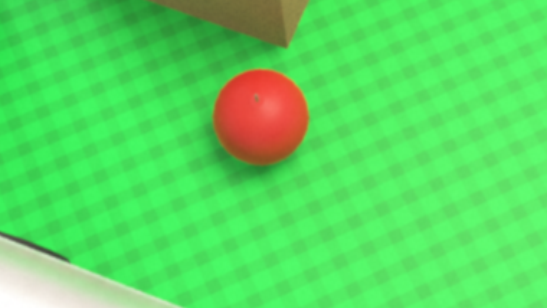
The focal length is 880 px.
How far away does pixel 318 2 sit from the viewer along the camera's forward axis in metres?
0.772

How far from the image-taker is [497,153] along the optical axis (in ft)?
2.351

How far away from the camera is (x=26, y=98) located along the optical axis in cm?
76.2

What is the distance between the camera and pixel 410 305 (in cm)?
68.2

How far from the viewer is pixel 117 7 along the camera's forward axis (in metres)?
0.783
